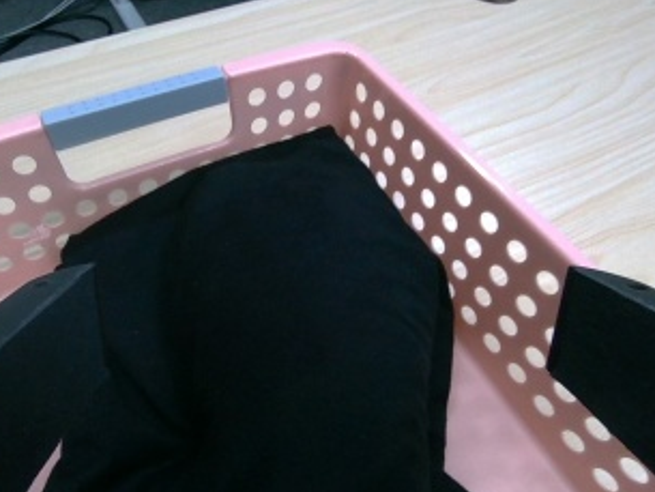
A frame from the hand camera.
Q1. Where in the image do you see the basket, and how far from the camera (in centimetres)? Return JSON.
A1. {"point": [499, 273], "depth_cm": 18.7}

Q2. distance from the grey handle located at (136, 104) to the spot at pixel (99, 267)? [centimetres] Return JSON.
A2. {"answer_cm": 7.5}

Q3. Could you figure out which of the spot at pixel (381, 183) and the spot at pixel (632, 177) is farther away? Return JSON.
A3. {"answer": "spot at pixel (632, 177)"}

Q4. I'd like the distance from the camera to the black cloth located at (282, 338). [centimetres] Return JSON.
A4. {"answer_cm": 15.5}

